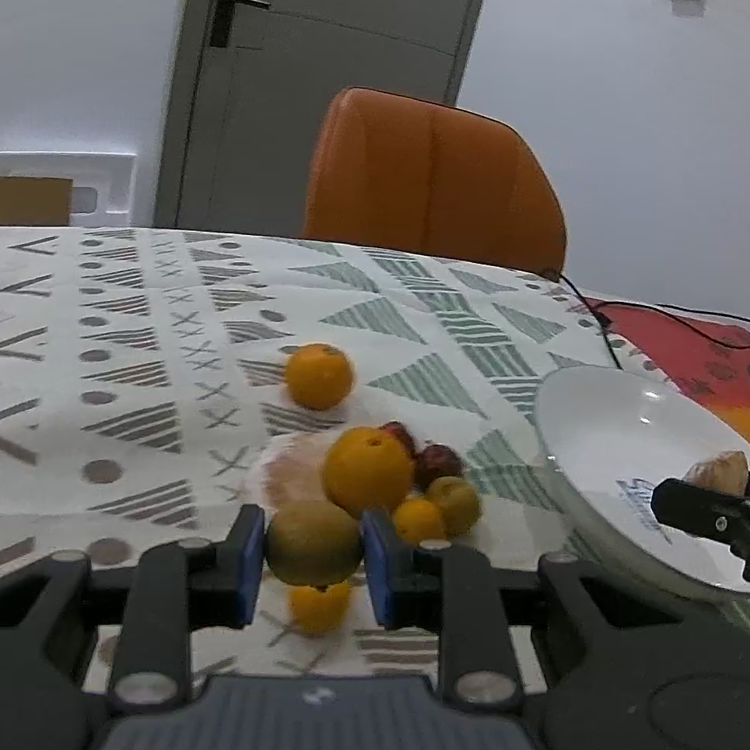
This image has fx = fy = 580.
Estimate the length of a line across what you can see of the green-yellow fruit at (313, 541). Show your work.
Real size ≈ 2.1 cm
Edges: (313, 501), (313, 586)
Size in the image = 586 - 501 = 85 px
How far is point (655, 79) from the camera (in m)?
0.943
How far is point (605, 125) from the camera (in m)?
1.106
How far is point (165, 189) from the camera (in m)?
1.612
